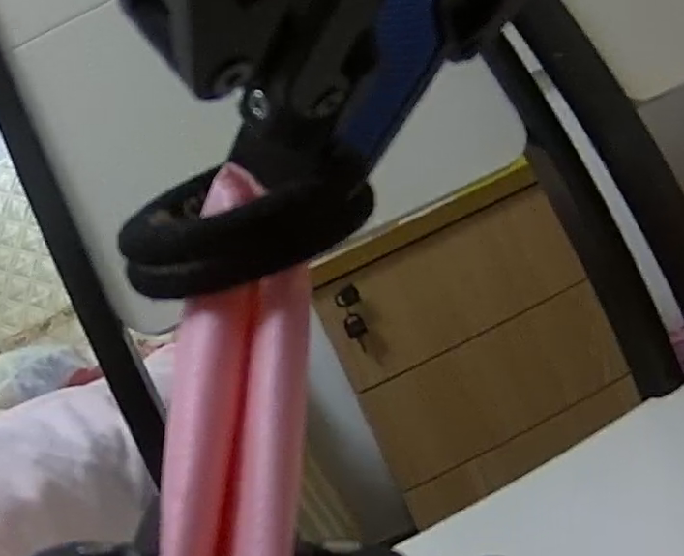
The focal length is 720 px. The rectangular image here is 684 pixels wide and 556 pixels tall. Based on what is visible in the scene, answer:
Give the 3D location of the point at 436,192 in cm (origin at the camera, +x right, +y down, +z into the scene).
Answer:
(6.3, -5.6, 46.7)

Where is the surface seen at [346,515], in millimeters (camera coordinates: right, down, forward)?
(14, 369, 1075)

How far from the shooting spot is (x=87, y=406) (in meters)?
0.530

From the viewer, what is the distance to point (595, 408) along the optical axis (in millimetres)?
956

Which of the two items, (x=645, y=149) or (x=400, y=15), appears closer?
(x=400, y=15)

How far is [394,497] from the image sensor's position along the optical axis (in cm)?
118.0

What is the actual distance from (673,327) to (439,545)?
0.228 metres

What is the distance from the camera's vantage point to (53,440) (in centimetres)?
42.1

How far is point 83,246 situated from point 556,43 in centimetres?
34.2

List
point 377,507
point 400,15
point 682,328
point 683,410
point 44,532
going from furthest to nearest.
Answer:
point 377,507 > point 682,328 > point 683,410 > point 44,532 > point 400,15

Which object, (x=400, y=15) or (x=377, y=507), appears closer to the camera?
(x=400, y=15)

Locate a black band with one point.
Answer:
(247, 244)

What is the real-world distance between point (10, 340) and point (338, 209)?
1.264m

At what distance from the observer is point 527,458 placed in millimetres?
941

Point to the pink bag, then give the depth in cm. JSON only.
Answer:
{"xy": [232, 442], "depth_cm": 10.8}

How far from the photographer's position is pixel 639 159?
0.432m

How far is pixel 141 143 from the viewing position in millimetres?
458

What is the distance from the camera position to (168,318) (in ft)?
1.450

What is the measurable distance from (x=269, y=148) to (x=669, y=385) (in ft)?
1.355
